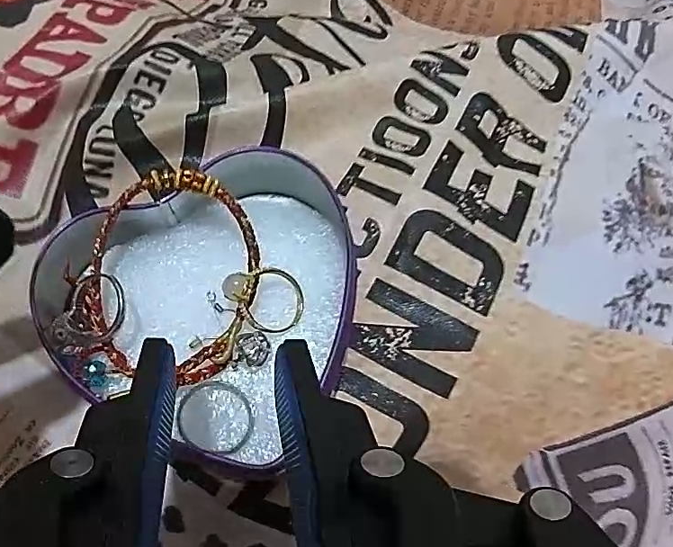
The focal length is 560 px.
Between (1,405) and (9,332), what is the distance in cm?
2.9

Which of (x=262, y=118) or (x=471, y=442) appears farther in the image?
(x=262, y=118)

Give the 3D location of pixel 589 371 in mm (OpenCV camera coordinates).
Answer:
(85, 33, 169)

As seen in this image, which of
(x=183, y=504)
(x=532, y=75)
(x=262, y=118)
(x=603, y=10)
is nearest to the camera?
(x=183, y=504)

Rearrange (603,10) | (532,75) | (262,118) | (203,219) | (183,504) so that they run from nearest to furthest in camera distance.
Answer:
(183,504)
(203,219)
(262,118)
(532,75)
(603,10)

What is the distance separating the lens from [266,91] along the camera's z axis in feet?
0.72

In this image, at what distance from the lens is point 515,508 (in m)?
0.08

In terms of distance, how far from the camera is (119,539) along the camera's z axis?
66 millimetres

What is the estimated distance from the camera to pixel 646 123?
0.780 ft

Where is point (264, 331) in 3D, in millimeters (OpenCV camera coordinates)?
(-21, 17, 160)

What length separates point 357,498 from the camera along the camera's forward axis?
79 mm

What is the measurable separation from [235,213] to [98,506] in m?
0.11

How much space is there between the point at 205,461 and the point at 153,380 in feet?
0.16

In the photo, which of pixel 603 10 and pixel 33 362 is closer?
pixel 33 362

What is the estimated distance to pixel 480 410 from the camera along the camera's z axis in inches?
6.74

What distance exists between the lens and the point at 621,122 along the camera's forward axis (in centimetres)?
23.6

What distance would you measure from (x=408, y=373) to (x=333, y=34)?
19.6 centimetres

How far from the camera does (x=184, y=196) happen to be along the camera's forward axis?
0.17 m

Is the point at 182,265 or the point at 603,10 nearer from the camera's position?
the point at 182,265

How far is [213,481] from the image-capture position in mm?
163

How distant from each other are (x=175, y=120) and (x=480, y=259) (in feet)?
0.42

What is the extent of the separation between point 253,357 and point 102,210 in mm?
68

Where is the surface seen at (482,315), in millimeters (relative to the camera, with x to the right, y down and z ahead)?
(52, 15, 190)
